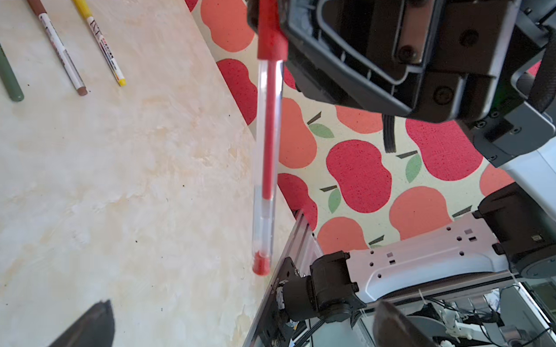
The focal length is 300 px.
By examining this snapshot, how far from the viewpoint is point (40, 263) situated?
0.24 meters

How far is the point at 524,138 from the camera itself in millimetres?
241

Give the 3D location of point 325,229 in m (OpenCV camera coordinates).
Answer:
(0.124, 0.141, 0.856)

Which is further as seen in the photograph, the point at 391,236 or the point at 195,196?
the point at 391,236

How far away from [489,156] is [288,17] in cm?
23.2

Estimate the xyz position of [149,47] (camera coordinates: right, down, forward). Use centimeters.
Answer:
(-23.3, -21.4, 49.5)

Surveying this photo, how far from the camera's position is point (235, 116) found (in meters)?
0.71

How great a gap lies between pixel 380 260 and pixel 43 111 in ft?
1.58

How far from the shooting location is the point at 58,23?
13.24 inches

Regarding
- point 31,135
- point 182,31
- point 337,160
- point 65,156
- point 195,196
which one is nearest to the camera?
point 31,135

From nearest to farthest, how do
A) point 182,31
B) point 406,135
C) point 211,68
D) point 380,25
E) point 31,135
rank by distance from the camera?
point 380,25 → point 31,135 → point 182,31 → point 211,68 → point 406,135

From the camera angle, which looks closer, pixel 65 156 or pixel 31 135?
pixel 31 135

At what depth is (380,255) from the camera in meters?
0.49

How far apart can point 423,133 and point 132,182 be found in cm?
64.5

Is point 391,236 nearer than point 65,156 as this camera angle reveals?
No

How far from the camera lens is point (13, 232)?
22.8 cm

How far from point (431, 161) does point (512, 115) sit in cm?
55.1

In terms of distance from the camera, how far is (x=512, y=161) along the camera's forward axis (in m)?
0.30

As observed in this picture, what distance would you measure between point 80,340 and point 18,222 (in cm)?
23.4

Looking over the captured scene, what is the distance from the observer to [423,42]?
5.01 inches

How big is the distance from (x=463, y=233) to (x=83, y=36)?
57.6cm

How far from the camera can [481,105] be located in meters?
0.14

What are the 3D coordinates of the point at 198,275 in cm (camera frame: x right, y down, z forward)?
(-11.1, 12.9, 40.8)
